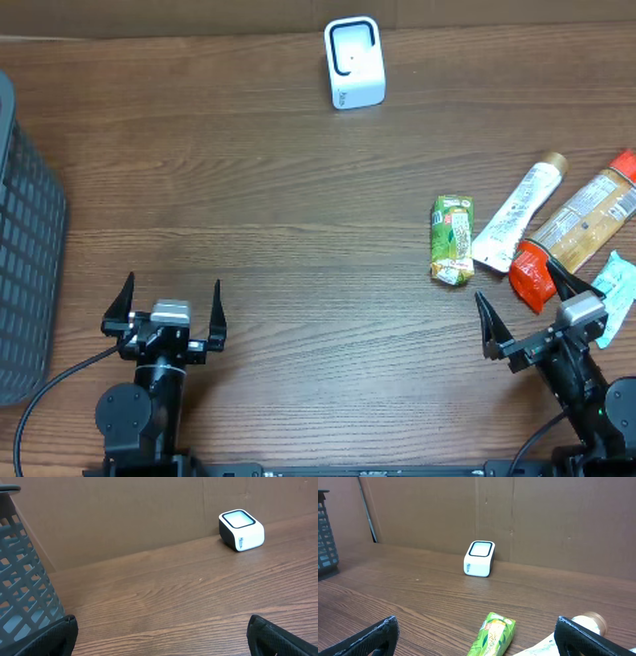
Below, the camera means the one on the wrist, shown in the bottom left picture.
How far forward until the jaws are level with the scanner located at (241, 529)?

0.374 m

